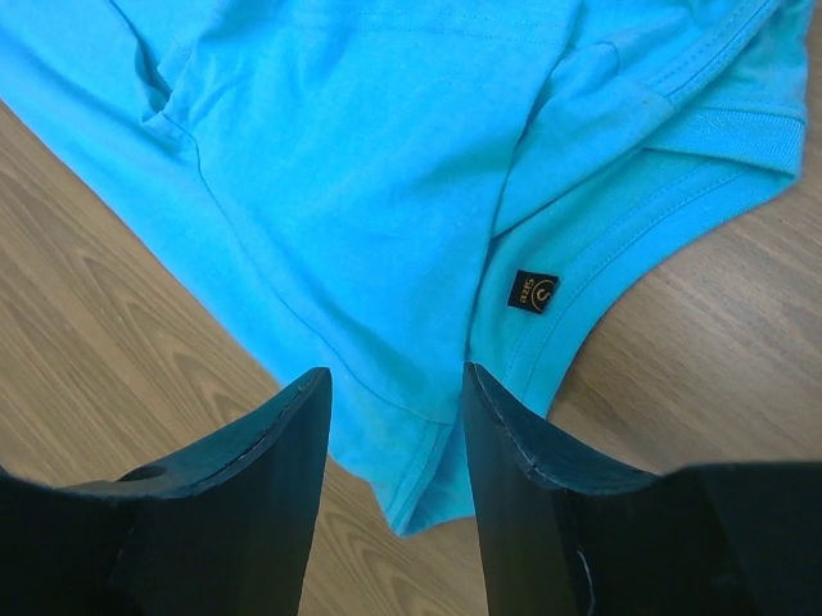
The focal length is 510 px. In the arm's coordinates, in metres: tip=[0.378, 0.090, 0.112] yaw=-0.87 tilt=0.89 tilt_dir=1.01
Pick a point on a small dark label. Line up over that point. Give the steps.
Small dark label: pixel (532, 291)
Where the gripper would land: (464, 349)
Error right in the image ≈ 0.029 m
Error up in the image ≈ 0.024 m
Image right, in the arm's axes = (cos(yaw), sin(yaw)) = (cos(-0.87), sin(-0.87)) = (0.645, -0.764)
Image up, in the arm's axes = (-sin(yaw), cos(yaw)) = (0.764, 0.645)
Move = error right × image right + error up × image up = 0.029 × (0.645, -0.764) + 0.024 × (0.764, 0.645) = (0.037, -0.007) m
Goal = tip + move = (0.378, 0.090) + (0.037, -0.007) = (0.415, 0.083) m
Length of the move = √(0.037² + (-0.007)²) = 0.038 m
Lined up before moving (within 0.02 m)? 0.038 ≥ 0.02, so no
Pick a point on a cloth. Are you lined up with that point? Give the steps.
Cloth: pixel (347, 170)
Where the gripper would land: (464, 349)
Error right in the image ≈ -0.052 m
Error up in the image ≈ 0.081 m
Image right, in the arm's axes = (cos(yaw), sin(yaw)) = (cos(-0.87), sin(-0.87)) = (0.645, -0.764)
Image up, in the arm's axes = (-sin(yaw), cos(yaw)) = (0.764, 0.645)
Move = error right × image right + error up × image up = -0.052 × (0.645, -0.764) + 0.081 × (0.764, 0.645) = (0.028, 0.092) m
Goal = tip + move = (0.378, 0.090) + (0.028, 0.092) = (0.406, 0.182) m
Length of the move = √(0.028² + 0.092²) = 0.096 m
Lined up (within 0.02 m)? 0.096 ≥ 0.02, so no
